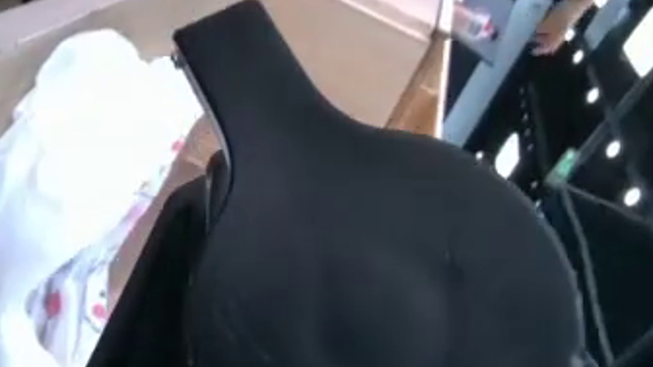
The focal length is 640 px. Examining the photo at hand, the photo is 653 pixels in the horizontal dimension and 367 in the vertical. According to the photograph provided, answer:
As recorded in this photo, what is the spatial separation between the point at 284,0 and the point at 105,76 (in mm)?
487

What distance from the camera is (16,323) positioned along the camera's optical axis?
38.5cm

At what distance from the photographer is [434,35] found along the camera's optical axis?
2.753ft

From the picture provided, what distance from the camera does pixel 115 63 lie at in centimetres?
41.8

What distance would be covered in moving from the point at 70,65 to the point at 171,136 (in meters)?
0.082

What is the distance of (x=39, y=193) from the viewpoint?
1.157 ft

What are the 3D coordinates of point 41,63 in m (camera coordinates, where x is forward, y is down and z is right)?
(0.386, -0.076, -0.179)

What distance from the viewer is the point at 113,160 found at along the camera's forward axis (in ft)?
1.251

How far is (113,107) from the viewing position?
396mm

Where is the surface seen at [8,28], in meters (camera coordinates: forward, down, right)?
(0.358, -0.091, -0.185)

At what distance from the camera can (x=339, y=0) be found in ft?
2.762

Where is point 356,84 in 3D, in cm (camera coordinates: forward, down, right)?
(88.3, -13.4, 3.8)

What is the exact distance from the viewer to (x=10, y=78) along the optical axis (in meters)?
0.358

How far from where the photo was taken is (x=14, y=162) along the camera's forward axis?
1.181 ft

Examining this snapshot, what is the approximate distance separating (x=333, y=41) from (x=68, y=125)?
54.2 cm
